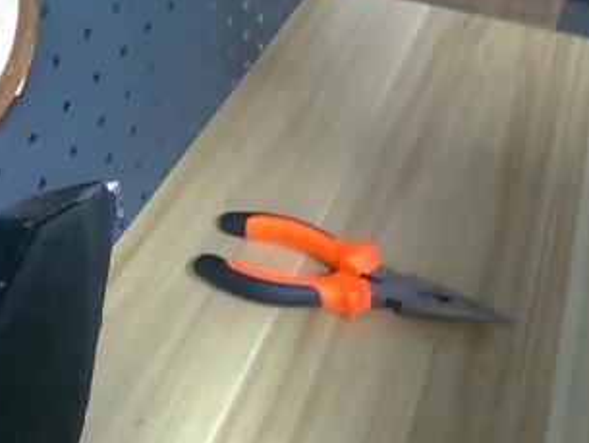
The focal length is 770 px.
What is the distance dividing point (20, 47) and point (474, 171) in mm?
301

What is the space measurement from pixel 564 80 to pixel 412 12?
0.136m

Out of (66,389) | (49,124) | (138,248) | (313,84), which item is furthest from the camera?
(313,84)

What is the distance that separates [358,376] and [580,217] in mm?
178

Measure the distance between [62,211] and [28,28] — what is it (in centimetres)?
20.4

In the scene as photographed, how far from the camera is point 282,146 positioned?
49.1cm

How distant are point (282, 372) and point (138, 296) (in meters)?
0.085

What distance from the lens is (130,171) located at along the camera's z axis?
406mm

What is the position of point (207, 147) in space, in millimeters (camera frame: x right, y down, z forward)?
(-55, -47, 478)

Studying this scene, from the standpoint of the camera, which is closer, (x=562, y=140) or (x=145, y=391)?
(x=145, y=391)

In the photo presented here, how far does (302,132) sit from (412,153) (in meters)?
0.074

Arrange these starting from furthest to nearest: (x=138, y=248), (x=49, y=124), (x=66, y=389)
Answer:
(x=138, y=248) → (x=49, y=124) → (x=66, y=389)

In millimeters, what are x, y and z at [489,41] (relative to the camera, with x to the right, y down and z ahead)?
(153, -141, 584)

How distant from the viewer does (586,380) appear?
0.379 meters

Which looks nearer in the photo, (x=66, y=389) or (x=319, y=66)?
(x=66, y=389)

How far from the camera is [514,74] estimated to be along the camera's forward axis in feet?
1.820

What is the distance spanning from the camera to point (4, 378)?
0.072 m

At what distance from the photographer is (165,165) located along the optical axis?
44.3 cm

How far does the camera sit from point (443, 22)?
598 mm

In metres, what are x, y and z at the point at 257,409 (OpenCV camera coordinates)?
(-0.017, 0.086, 0.364)

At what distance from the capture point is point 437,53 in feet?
1.871

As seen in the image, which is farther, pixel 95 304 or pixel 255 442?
pixel 255 442

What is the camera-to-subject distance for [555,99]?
21.07 inches
